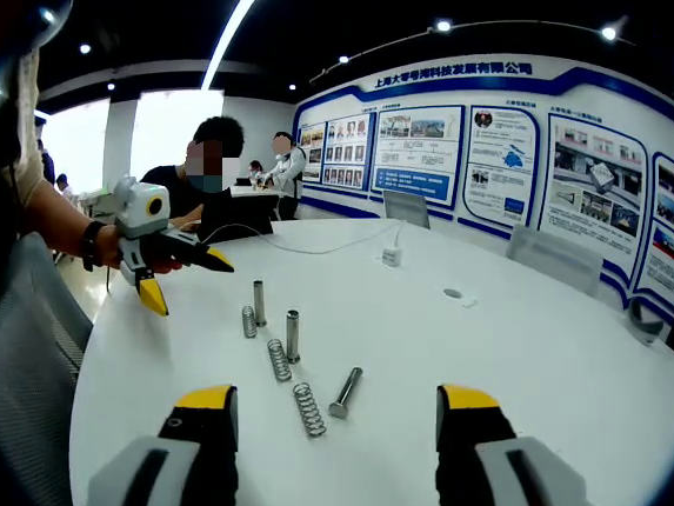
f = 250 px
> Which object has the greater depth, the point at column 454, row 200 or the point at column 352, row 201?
The point at column 352, row 201
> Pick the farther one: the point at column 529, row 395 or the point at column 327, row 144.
The point at column 327, row 144
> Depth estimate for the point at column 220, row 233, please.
0.62m
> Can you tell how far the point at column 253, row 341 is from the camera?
0.26m
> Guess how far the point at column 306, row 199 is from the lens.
4.29m
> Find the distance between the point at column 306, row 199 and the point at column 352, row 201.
1.24m
